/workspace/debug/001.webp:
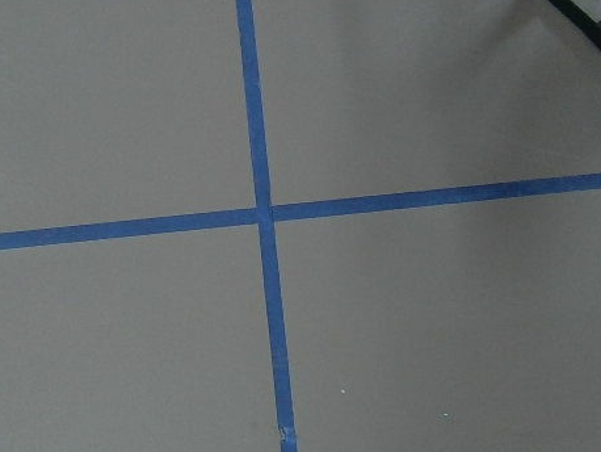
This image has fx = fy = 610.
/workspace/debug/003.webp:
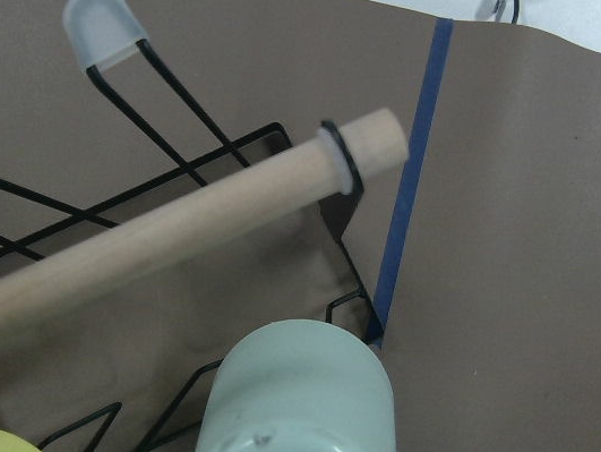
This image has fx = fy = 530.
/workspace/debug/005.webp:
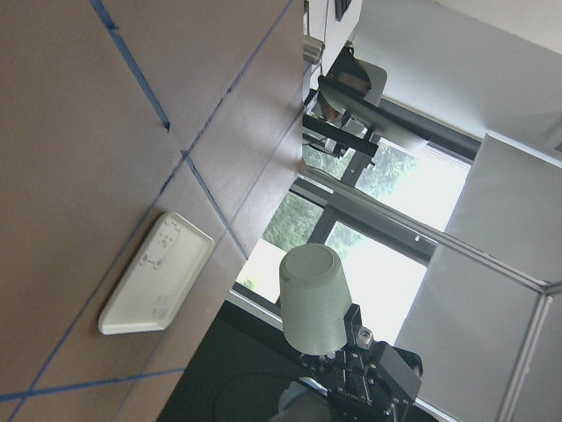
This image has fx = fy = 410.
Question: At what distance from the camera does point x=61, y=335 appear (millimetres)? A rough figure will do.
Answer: 565mm

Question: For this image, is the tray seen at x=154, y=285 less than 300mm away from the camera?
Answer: No

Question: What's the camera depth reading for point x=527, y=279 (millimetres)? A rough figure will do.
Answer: 1285mm

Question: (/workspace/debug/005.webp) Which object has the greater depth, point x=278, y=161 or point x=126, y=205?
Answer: Point x=278, y=161

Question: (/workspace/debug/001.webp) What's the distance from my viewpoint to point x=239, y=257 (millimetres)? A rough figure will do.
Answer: 378mm

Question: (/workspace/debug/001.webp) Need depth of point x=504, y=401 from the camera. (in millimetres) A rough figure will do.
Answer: 387mm

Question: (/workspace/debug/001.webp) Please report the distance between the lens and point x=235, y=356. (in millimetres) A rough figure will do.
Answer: 373mm

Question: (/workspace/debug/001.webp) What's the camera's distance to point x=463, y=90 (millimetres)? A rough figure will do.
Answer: 398mm

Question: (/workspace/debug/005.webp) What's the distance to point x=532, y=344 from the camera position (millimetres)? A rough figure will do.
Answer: 1248mm

